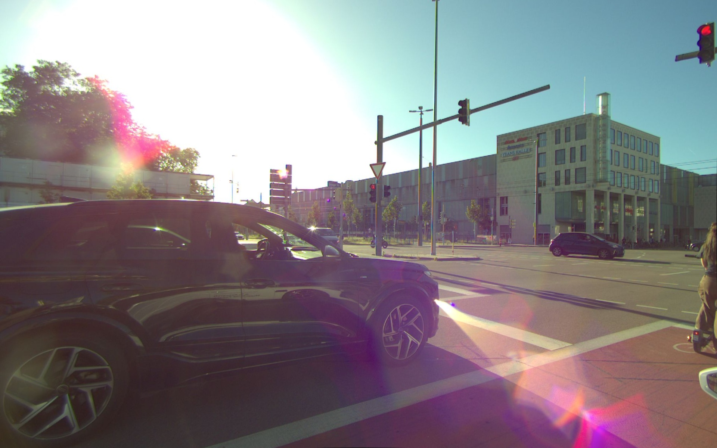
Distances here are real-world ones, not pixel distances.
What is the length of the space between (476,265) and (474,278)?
370cm

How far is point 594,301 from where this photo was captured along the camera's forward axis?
24.6 ft

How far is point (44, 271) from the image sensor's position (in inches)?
101

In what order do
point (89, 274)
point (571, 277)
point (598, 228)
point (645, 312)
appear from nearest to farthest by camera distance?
point (89, 274), point (645, 312), point (571, 277), point (598, 228)

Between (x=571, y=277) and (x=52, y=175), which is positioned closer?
(x=571, y=277)

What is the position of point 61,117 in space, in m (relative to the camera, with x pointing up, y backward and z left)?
(12.90, -45.19, 36.91)

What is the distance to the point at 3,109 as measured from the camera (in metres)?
47.5

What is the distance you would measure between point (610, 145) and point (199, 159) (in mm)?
73148

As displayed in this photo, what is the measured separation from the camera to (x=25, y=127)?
4590 cm

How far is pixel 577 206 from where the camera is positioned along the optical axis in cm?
6438

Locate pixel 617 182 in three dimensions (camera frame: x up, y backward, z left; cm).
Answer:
(753, -6537, -4553)

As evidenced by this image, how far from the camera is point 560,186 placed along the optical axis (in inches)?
2503

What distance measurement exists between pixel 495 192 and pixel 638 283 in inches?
2629

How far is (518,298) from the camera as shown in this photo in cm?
768

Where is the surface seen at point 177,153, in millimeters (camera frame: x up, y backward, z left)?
(12815, -67162, 33607)

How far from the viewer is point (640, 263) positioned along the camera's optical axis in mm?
16735

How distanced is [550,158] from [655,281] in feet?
201

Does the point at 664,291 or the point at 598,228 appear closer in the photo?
the point at 664,291

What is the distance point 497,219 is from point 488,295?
70048 mm

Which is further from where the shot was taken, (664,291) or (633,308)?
(664,291)

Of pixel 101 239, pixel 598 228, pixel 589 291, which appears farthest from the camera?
pixel 598 228

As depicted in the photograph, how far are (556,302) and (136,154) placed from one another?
5570 cm

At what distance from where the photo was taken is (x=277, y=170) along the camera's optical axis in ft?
108
